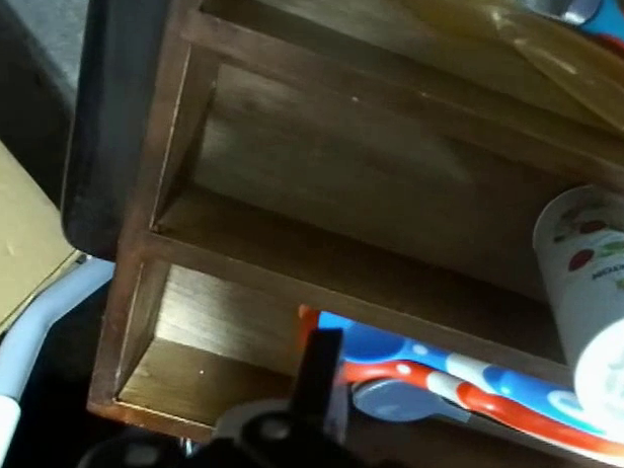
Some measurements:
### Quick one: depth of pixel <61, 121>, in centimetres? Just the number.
104.7

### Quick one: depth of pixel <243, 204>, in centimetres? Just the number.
27.7

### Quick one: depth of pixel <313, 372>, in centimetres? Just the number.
13.4

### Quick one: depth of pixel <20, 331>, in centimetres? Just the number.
48.7

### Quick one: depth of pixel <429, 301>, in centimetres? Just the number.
25.5

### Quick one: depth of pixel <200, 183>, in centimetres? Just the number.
27.7

